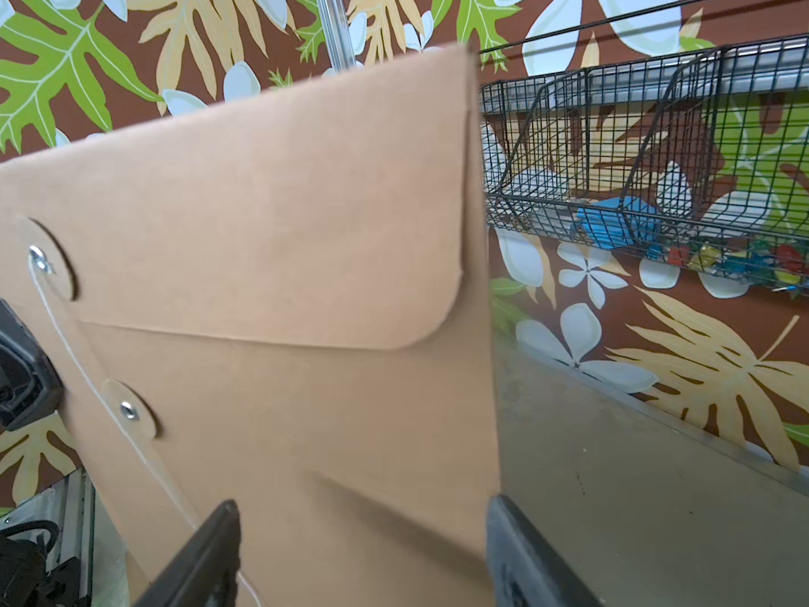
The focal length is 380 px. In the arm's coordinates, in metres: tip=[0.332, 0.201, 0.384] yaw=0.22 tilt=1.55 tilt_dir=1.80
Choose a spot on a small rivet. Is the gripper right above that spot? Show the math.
Small rivet: at (36, 253)
Where the gripper would land: (364, 519)
Offset right in the picture ≈ -0.099 m
Offset up in the picture ≈ 0.059 m
Picture right, in the arm's axes = (cos(yaw), sin(yaw)) = (cos(0.22), sin(0.22)) = (0.976, 0.218)
Picture up, in the arm's axes = (-sin(yaw), cos(yaw)) = (-0.218, 0.976)
Move = offset right × picture right + offset up × picture up = -0.099 × (0.976, 0.218) + 0.059 × (-0.218, 0.976) = (-0.109, 0.036) m
Goal = tip + move = (0.332, 0.201) + (-0.109, 0.036) = (0.223, 0.237) m
Length of the move = √((-0.109)² + 0.036²) = 0.115 m
Lined up (within 0.02 m)? 0.115 ≥ 0.02, so no
